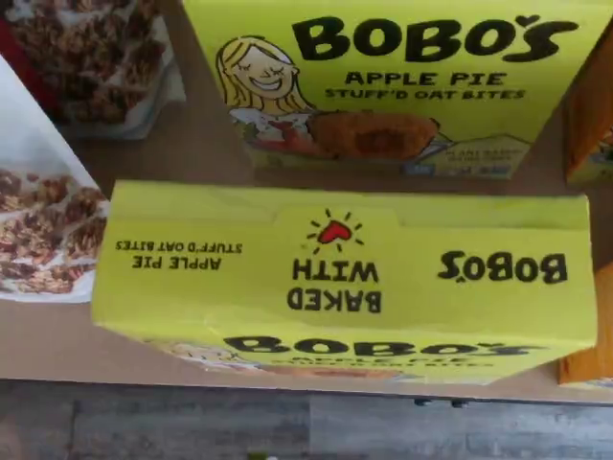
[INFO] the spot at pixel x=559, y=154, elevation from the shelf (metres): 0.00
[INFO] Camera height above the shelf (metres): 0.33
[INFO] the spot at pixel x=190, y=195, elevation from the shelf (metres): 0.15
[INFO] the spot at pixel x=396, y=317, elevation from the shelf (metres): 0.15
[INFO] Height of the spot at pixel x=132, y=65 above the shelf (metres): 0.05
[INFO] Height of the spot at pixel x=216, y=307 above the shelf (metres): 0.15
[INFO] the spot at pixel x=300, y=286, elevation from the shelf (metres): 0.15
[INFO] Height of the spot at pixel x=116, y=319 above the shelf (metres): 0.15
